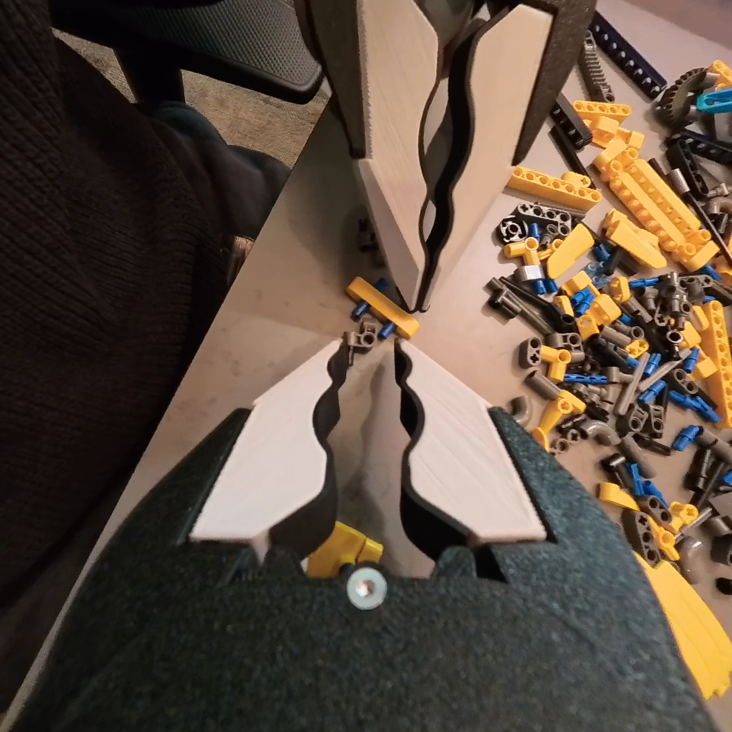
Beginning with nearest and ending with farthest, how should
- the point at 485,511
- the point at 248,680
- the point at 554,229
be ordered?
the point at 248,680
the point at 485,511
the point at 554,229

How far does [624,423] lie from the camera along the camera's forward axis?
167 mm

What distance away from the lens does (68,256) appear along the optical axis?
15.9 centimetres

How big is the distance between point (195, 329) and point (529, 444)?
207mm

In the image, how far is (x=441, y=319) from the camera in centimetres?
17.3

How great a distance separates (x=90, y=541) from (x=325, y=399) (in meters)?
0.21

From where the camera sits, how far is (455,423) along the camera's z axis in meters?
0.09

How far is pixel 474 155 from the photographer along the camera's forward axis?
0.12 m

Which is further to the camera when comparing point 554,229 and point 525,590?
point 554,229

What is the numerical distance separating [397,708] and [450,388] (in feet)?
0.25

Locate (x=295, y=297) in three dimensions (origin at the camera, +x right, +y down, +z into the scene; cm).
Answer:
(-3.4, -3.3, 16.7)

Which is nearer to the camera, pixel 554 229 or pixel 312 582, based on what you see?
pixel 312 582

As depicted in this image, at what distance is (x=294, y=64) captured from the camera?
277 millimetres

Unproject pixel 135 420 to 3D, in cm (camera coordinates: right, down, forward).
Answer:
(-13.2, 3.2, 19.8)

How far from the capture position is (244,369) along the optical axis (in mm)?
156

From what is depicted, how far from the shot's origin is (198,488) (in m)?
0.07

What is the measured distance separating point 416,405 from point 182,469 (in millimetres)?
61

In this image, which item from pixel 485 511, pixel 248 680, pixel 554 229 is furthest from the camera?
pixel 554 229

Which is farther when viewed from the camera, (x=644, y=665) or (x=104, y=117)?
(x=104, y=117)

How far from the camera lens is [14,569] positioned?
7.09 inches

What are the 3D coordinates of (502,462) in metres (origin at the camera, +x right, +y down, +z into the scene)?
(0.032, 0.023, 0.077)

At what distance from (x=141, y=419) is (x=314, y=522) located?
177 mm

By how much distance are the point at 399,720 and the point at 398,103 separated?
0.15 m
